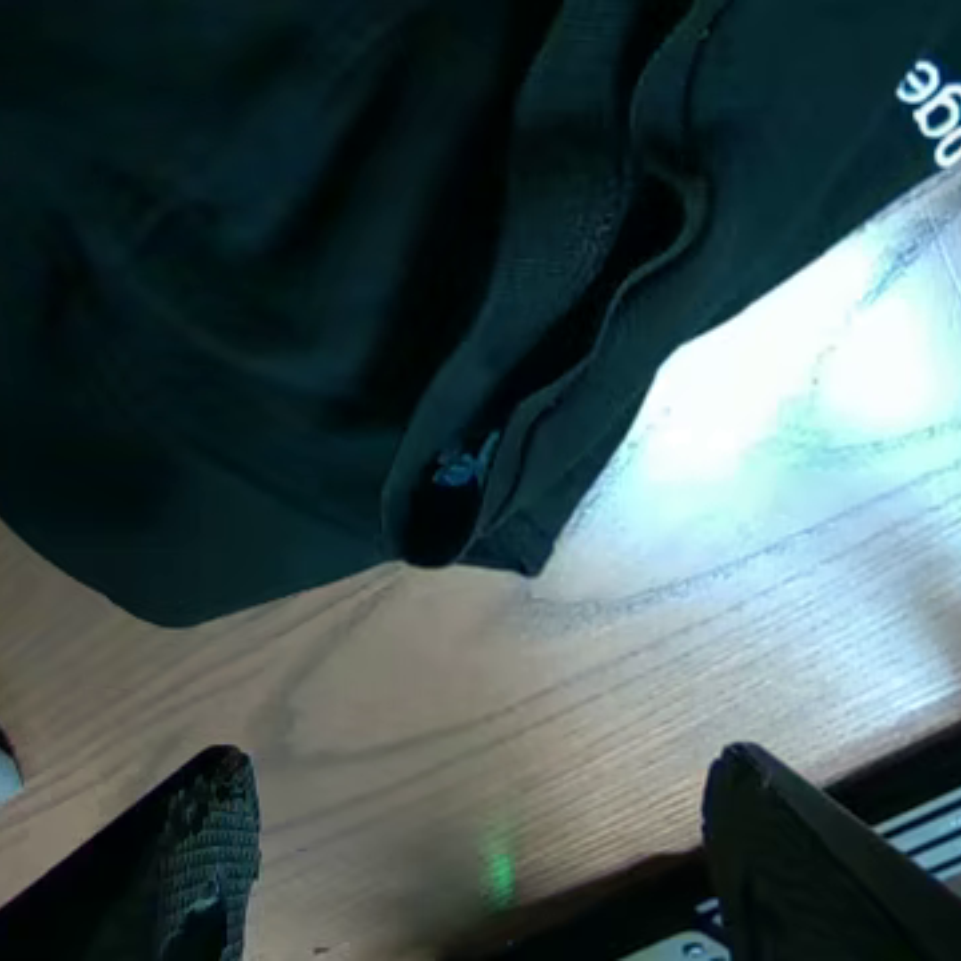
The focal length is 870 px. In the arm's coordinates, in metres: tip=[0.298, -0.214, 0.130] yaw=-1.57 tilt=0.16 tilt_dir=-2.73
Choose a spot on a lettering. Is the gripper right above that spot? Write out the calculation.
Lettering: at (935, 113)
Going straight down, the gripper lands at: (447, 359)
Error right in the image ~ 0.102 m
Error up in the image ~ 0.044 m
Image right, in the arm's axes = (cos(yaw), sin(yaw)) = (cos(-1.57), sin(-1.57)) = (0.001, -1.000)
Image up, in the arm's axes = (-sin(yaw), cos(yaw)) = (1.000, 0.001)
Move = error right * image right + error up * image up = 0.102 * (0.001, -1.000) + 0.044 * (1.000, 0.001) = (0.044, -0.102) m
Target = tip + move = (0.298, -0.214) + (0.044, -0.102) = (0.342, -0.316) m
Length of the move = sqrt(0.044**2 + (-0.102)**2) = 0.111 m
Lined up (within 0.02 m)? 0.111 >= 0.02, so no
